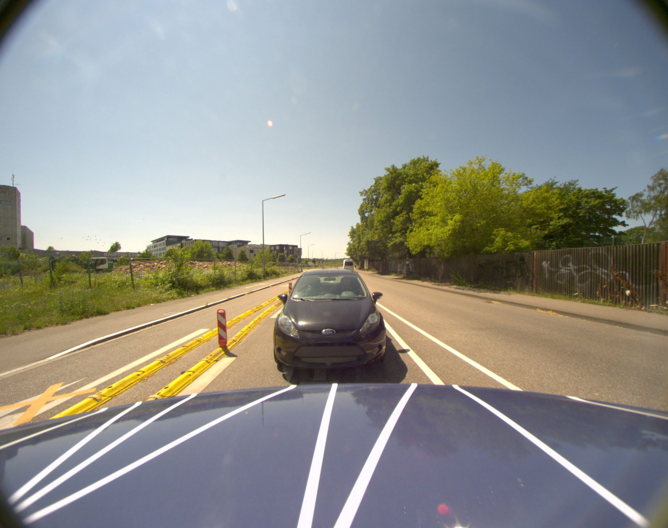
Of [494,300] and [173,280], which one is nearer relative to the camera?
[494,300]

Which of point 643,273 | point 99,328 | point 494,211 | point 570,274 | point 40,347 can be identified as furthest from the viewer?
point 494,211

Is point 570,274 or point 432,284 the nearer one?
point 570,274

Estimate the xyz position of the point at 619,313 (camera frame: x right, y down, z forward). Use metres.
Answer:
(8.88, 1.47, 7.33)

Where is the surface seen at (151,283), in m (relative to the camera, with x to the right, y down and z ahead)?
(-9.11, 0.85, 11.60)

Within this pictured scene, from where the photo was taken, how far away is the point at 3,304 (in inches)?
362

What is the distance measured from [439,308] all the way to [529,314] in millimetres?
2887

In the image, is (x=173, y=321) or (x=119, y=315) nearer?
(x=173, y=321)

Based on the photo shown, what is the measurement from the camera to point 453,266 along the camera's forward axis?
17.4 meters

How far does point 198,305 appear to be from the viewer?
391 inches

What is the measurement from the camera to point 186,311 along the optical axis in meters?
8.65

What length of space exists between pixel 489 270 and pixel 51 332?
1819 cm

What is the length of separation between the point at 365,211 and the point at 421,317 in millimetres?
28973

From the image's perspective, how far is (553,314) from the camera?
7.66 m

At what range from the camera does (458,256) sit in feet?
53.6

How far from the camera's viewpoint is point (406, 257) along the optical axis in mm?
30434

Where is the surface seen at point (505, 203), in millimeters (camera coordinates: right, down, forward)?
(10930, -4017, 15041)

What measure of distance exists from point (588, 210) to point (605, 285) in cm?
5262

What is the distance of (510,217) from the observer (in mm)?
13303

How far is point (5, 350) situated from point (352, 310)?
23.7 ft

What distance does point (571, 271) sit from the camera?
9.35m

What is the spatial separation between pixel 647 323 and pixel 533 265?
517 centimetres

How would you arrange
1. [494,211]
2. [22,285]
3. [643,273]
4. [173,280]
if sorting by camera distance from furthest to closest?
[22,285] > [494,211] > [173,280] > [643,273]
